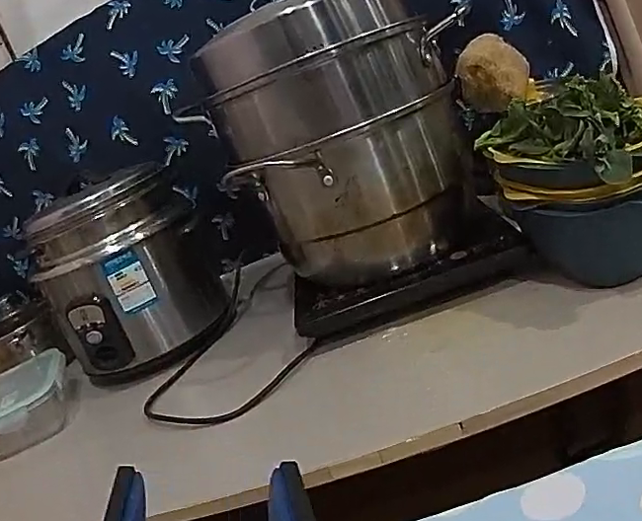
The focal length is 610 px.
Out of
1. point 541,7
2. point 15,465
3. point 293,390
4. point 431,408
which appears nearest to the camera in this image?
point 431,408

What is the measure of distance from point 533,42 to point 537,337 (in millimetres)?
528

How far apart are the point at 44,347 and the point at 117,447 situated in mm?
386

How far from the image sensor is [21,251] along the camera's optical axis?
3.447 feet

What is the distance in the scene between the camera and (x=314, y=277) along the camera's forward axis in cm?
71.9

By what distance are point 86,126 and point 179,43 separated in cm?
21.0

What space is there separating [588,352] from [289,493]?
1.500 ft

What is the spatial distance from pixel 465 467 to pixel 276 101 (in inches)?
16.38

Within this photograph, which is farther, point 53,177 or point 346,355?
point 53,177

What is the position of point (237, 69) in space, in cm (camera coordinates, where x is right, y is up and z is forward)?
(-8.3, 20.5, 62.9)

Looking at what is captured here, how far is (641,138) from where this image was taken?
51.2 cm

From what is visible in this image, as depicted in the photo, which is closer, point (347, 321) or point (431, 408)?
point (431, 408)

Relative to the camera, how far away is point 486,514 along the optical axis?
1.323 ft

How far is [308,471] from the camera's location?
0.480 metres

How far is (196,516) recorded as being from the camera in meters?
0.485

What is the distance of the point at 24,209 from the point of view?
101.2 cm

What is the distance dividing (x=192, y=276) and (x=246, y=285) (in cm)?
20.3

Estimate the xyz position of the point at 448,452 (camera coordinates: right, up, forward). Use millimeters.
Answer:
(128, -180, 562)

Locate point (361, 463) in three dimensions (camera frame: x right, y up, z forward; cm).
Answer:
(3.6, -16.2, 47.7)

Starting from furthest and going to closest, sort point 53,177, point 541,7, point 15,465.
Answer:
point 53,177 > point 541,7 > point 15,465

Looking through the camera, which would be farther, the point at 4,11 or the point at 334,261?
the point at 4,11

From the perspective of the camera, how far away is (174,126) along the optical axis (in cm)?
96.8

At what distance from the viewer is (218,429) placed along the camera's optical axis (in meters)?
0.595
